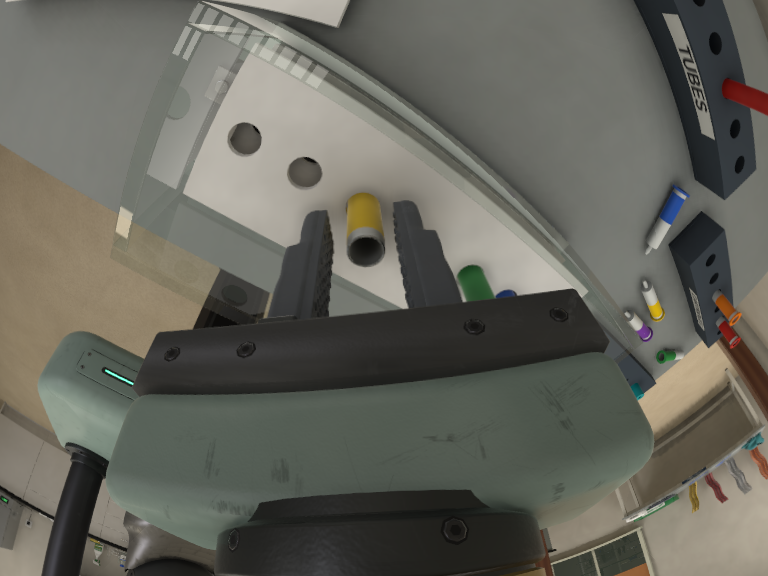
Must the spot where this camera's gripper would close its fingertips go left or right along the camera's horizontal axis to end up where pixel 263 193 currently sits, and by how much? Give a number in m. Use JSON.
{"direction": "left", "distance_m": 0.052}

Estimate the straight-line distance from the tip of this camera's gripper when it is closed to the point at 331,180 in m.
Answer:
0.029

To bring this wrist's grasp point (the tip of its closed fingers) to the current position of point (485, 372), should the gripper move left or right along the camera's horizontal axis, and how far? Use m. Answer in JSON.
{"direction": "right", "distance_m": 0.030}

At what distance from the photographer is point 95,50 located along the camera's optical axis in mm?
146

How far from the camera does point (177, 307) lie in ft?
4.342

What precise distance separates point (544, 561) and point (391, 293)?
175.3cm

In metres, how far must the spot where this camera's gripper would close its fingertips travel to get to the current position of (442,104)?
0.113

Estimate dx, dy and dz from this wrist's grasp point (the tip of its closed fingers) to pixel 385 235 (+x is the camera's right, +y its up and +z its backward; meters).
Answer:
(0.011, -0.001, -0.027)

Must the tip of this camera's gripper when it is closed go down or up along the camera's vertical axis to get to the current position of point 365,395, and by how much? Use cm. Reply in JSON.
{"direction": "down", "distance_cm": 4.9}

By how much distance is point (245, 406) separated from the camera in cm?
6.0

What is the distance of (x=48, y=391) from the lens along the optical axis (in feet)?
0.750

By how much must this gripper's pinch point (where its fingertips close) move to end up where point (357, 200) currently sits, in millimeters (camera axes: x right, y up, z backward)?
(-3, 12, -4)

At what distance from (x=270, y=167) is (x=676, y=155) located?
33.9cm

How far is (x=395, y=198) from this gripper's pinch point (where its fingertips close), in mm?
27

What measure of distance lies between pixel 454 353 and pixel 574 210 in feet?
0.842

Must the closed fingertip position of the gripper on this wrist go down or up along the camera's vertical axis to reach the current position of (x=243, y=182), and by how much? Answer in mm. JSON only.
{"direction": "up", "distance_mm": 24}

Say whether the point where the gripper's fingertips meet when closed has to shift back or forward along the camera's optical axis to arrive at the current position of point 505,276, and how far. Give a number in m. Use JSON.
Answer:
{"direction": "forward", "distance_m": 0.051}

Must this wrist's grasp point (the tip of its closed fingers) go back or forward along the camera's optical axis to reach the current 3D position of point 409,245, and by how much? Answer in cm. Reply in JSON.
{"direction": "back", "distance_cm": 3.7}

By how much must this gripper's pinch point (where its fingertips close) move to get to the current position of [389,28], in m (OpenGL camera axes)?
(0.013, 0.130, -0.012)

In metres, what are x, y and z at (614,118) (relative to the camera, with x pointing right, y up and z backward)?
(0.181, 0.133, -0.209)
